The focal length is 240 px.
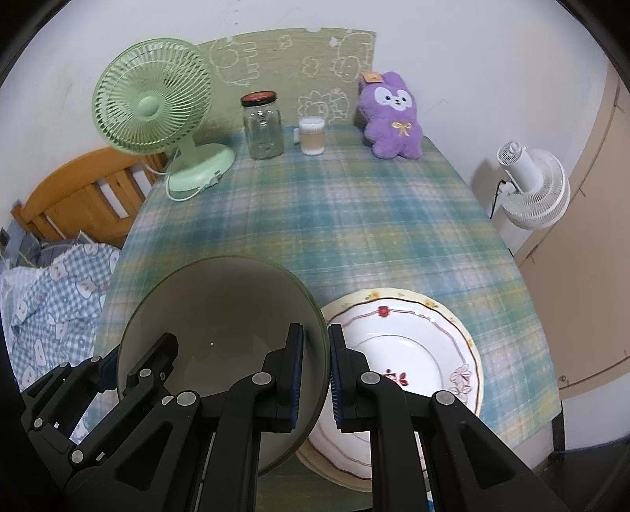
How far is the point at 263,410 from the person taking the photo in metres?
0.069

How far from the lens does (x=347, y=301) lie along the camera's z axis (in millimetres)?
249

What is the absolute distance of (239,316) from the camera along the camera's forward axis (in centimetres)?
15.8

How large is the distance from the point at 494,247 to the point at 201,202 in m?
0.540

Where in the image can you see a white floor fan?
(531, 184)

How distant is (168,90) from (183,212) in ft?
0.741

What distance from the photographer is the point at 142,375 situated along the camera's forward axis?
93 mm

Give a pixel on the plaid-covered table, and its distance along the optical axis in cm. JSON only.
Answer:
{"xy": [354, 220], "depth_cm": 37.0}

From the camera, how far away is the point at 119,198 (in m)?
0.581

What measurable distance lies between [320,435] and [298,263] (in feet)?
0.710

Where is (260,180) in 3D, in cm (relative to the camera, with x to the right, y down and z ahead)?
(-10.1, -17.1, 43.4)

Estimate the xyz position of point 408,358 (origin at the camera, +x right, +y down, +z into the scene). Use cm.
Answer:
(9.8, 9.2, 22.5)

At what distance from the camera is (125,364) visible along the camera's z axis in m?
0.105

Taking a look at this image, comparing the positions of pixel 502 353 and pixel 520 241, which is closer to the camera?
pixel 502 353

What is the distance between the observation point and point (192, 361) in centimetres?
14.9

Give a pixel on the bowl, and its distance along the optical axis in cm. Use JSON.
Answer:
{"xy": [221, 315], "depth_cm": 15.7}

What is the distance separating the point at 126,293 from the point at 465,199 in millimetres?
640

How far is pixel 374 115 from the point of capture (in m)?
0.433

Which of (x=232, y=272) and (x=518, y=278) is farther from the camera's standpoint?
(x=518, y=278)

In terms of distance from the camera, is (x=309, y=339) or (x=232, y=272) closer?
(x=309, y=339)
